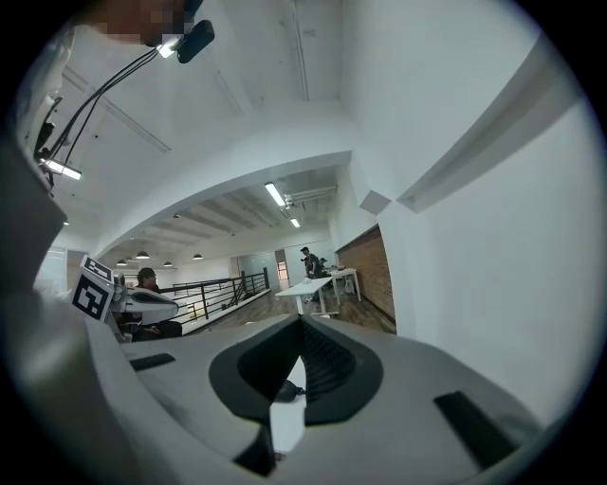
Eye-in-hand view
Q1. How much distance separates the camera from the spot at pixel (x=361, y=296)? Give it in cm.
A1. The depth is 285.1 cm.

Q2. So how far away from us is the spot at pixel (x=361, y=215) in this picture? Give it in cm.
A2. 206.2 cm, roughly.

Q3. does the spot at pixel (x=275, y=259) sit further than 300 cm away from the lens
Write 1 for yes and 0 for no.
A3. 1

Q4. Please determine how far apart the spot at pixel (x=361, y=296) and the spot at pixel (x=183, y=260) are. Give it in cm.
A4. 654.9 cm

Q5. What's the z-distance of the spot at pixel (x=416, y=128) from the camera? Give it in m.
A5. It's 0.572 m away.

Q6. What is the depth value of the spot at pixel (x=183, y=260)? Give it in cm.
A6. Its depth is about 487.8 cm.

